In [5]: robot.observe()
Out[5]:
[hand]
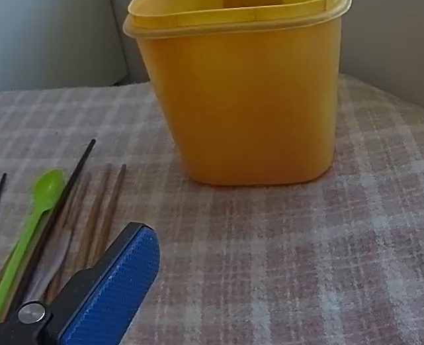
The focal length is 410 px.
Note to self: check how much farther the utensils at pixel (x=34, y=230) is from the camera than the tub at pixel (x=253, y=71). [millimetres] 78 millimeters
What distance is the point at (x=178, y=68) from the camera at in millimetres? 238 millimeters
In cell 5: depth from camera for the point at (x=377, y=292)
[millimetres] 217 millimeters
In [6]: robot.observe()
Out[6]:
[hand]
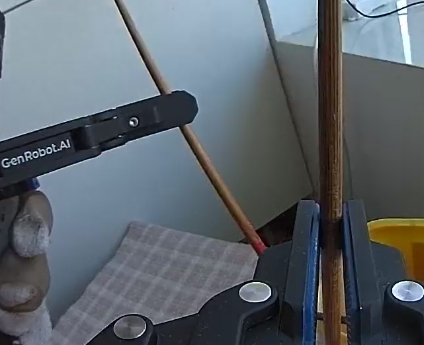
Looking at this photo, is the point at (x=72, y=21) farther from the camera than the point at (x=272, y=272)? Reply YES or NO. YES
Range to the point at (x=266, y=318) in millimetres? 77 millimeters
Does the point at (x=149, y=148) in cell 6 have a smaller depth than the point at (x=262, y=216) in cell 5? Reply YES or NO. NO
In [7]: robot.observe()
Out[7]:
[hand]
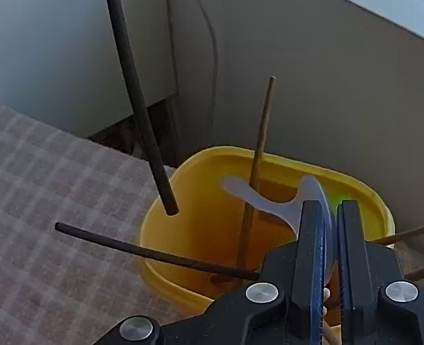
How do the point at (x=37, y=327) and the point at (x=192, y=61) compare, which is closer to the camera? the point at (x=37, y=327)
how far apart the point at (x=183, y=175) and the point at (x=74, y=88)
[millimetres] 427 millimeters
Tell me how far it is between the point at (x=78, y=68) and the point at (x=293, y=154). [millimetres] 356 millimeters
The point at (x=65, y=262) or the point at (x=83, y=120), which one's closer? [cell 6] the point at (x=83, y=120)
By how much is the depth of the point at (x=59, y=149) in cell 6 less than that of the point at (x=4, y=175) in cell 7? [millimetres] 279 millimeters
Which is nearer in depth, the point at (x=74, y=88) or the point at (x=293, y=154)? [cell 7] the point at (x=293, y=154)
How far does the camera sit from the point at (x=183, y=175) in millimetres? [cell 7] 270 millimeters
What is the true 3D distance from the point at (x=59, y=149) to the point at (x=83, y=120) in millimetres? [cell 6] 18 millimeters
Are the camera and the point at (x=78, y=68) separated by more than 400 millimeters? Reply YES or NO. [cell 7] YES
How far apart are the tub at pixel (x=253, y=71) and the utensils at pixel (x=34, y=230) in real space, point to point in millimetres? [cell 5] 214 millimeters
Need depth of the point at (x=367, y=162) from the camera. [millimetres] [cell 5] 294 millimeters
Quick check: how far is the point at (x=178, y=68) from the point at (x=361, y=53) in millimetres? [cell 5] 264 millimeters
